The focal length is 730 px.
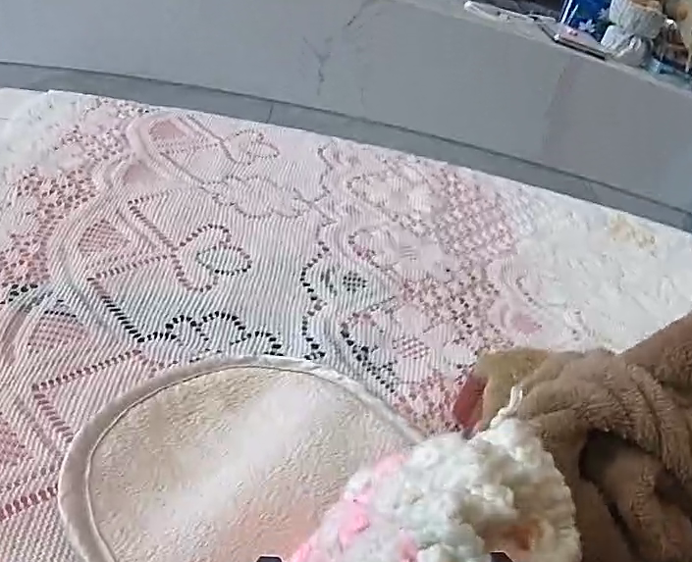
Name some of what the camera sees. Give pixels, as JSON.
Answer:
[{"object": "lace tablecloth", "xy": [148, 254]}]

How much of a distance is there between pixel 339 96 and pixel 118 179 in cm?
128.8

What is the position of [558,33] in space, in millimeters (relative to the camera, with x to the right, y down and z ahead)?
(489, -599, 1620)

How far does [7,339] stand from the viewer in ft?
0.886

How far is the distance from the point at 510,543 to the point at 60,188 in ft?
1.002

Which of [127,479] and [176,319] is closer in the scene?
[127,479]

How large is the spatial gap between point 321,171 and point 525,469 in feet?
1.067

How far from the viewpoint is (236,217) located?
0.374m

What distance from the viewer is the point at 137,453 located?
232 mm

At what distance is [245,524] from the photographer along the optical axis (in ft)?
0.707

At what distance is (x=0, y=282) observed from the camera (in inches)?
11.66

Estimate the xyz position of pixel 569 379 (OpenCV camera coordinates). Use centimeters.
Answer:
(6.0, 2.5, 18.8)

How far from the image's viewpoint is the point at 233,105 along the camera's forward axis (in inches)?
61.82

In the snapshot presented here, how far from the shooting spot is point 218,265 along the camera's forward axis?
0.341m

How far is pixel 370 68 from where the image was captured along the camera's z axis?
1.579m

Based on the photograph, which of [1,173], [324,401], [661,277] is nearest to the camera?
[324,401]

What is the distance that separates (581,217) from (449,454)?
0.384m

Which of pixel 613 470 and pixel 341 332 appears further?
pixel 341 332
